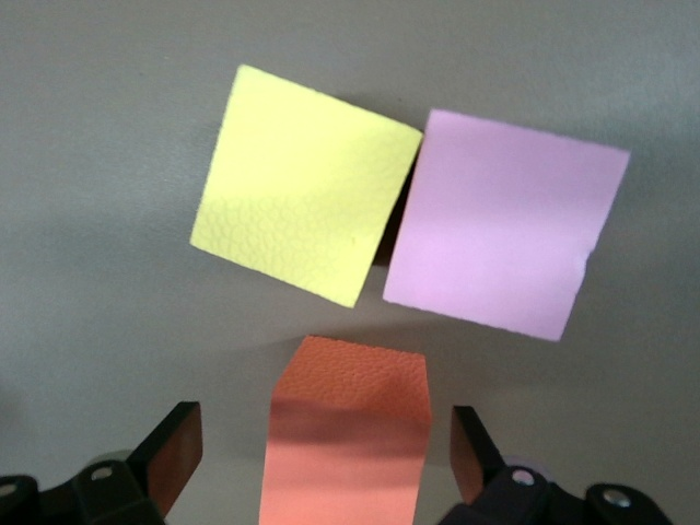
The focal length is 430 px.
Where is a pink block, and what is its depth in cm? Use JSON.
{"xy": [509, 205], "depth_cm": 13.1}
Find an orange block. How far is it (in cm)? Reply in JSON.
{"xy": [351, 404], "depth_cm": 15.5}
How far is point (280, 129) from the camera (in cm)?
13.1
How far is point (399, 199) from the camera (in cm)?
14.2
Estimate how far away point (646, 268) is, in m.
0.187
